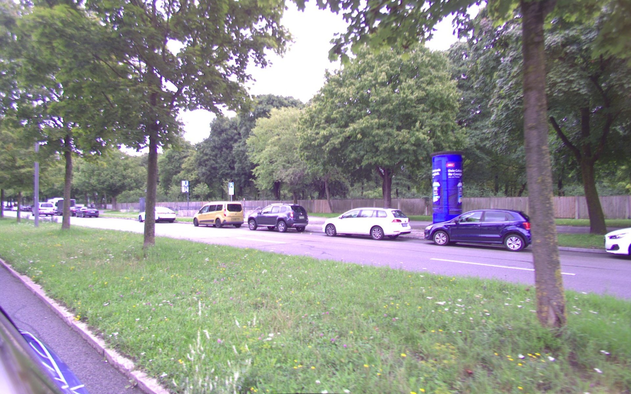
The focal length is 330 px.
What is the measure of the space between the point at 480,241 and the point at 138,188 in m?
62.3

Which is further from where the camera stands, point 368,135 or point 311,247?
point 368,135

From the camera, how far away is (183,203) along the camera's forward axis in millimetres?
67243

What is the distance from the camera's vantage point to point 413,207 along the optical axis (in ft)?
116

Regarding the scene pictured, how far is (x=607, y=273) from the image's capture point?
7.20 metres

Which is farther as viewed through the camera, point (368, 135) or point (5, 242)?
point (368, 135)

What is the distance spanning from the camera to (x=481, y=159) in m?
32.7

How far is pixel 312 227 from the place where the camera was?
23272 mm

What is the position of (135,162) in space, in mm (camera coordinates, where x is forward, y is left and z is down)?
(61466, 32822, -6045)

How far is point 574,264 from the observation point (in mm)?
8796

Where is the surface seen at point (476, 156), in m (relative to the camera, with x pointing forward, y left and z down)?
(32.64, -16.51, -3.87)

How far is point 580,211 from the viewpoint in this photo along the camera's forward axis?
26527 millimetres

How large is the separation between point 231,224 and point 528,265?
709 inches

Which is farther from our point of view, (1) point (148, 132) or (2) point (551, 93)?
(1) point (148, 132)

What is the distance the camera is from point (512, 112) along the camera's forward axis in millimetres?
11871

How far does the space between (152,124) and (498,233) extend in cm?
1150

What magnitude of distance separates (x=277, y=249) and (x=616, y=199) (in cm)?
2830

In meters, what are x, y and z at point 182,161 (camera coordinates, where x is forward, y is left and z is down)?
(75.62, 29.63, -7.76)

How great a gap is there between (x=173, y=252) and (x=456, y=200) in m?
12.9

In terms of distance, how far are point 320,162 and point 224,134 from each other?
141 feet

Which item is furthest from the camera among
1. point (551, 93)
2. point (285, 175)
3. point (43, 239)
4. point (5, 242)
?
point (285, 175)

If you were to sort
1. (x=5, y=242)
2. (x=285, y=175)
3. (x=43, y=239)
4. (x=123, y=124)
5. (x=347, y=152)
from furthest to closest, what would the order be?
1. (x=285, y=175)
2. (x=347, y=152)
3. (x=43, y=239)
4. (x=5, y=242)
5. (x=123, y=124)

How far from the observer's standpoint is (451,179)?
15.7 metres
